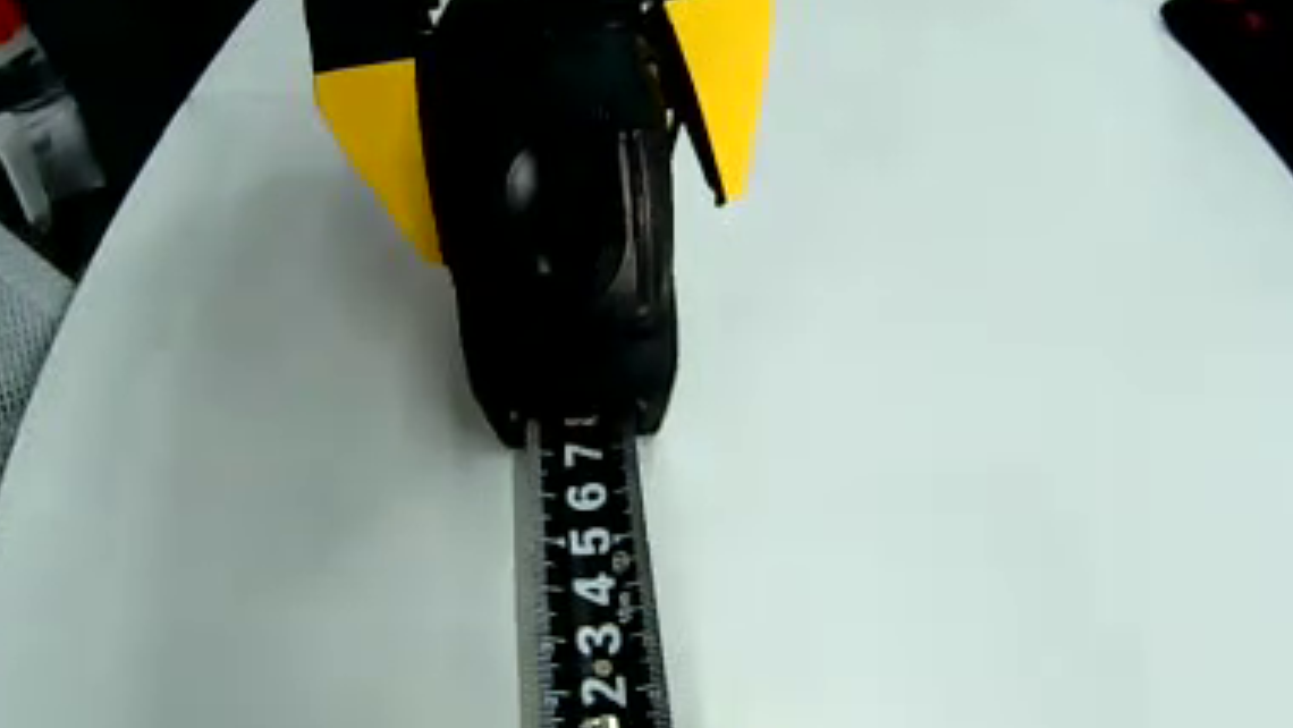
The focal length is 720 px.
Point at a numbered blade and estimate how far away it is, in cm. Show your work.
Position in the image: (586, 556)
Edge pixels: (527, 625), (656, 608)
Span in pixels = sqrt((656 - 527)^2 + (625 - 608)^2) = 130 px
True span ≈ 2.4 cm
Distance from the camera = focal length * true span / span in pixels = 720 * 2.4 / 130 = 13.3 cm
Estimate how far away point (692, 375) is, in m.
0.168
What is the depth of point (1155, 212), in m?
0.197
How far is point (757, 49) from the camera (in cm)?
13.0
